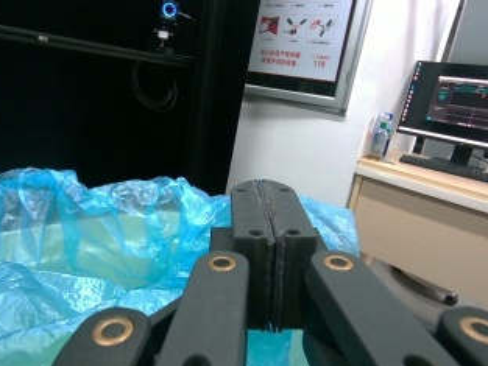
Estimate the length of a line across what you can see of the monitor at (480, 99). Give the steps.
Actual size ≈ 35.0 cm
Edge pixels: (478, 146), (483, 65)
Apparent size = √((483 − 478)² + (146 − 65)²) = 81 px
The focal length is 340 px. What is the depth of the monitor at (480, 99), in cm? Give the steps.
Distance = focal length × actual size / apparent size = 340 × 35.0 / 81 = 146.9 cm
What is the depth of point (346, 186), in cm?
152.2
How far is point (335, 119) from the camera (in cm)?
150.4
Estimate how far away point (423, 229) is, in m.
1.357
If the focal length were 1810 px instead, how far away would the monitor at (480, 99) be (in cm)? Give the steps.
Distance = focal length × actual size / apparent size = 1810 × 35.0 / 81 = 782.1 cm
